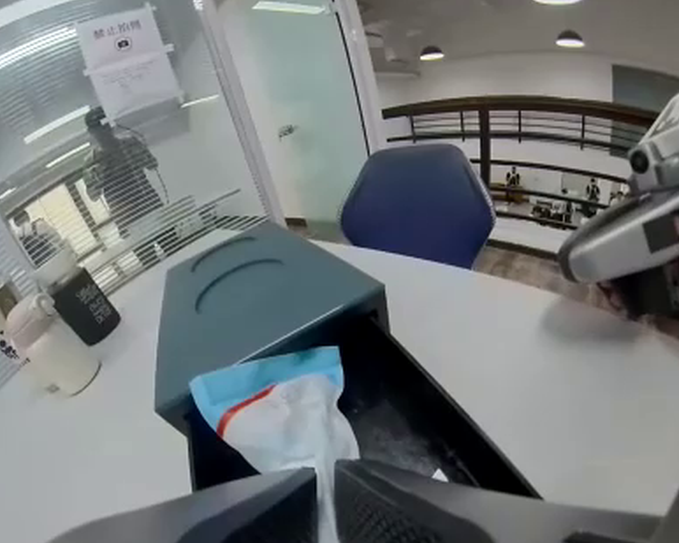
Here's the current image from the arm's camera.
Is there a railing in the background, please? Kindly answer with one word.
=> Yes
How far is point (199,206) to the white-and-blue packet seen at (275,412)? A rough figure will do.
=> 125 cm.
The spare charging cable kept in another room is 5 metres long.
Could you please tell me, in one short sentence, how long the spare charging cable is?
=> The spare charging cable is 5 metres long.
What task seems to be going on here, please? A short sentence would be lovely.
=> The gripper seems to be putting a packet into an open drawer or taking it out.
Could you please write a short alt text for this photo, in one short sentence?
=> A gripper's view of a round white table in an office, with various items on it and a chair beyond.
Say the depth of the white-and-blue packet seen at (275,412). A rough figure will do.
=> 11 cm.
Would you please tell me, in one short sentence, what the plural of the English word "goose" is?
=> The plural of "goose" is "geese".
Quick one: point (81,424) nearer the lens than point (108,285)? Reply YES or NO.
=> YES.
